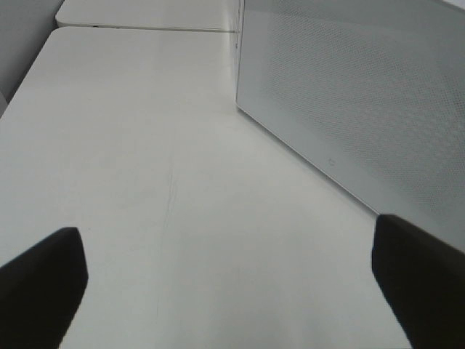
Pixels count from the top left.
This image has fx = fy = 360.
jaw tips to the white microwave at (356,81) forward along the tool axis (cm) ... 26.3
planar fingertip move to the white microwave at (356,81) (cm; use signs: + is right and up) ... (13.0, 1.6)
